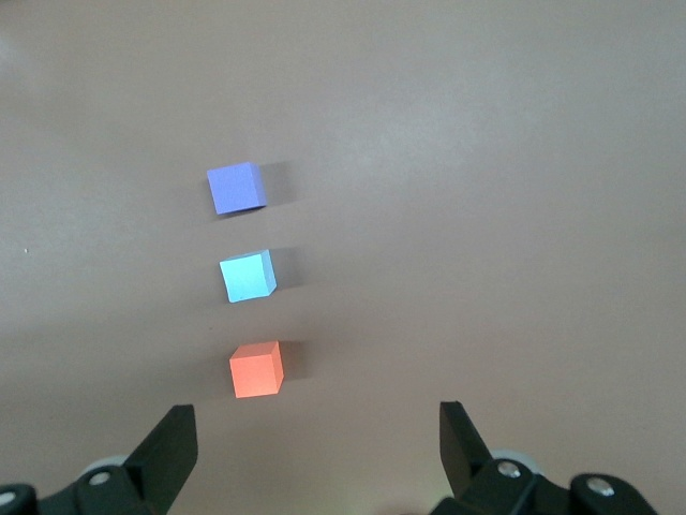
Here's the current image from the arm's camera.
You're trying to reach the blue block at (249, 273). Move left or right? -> left
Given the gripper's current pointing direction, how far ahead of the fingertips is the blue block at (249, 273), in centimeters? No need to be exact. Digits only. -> 41
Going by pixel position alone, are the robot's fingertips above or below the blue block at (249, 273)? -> below
